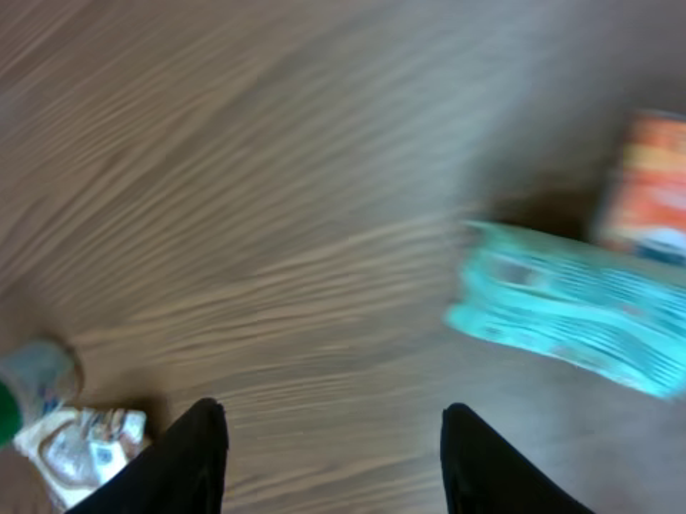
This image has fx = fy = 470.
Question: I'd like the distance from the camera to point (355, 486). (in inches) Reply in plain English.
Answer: The distance between the lens and point (355, 486) is 14 inches.

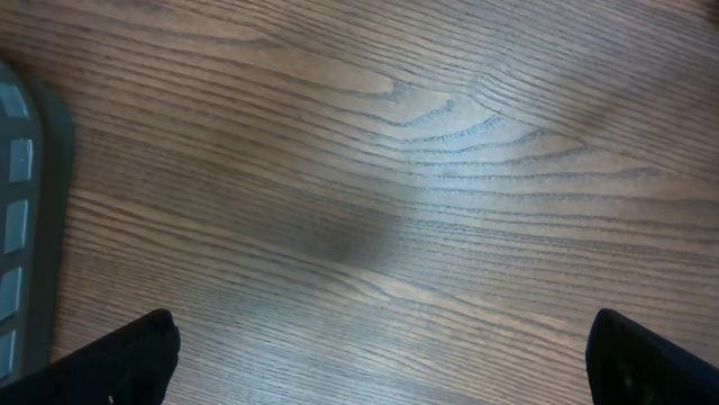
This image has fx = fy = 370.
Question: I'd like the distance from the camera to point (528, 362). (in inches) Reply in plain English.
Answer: The distance between the lens and point (528, 362) is 10 inches.

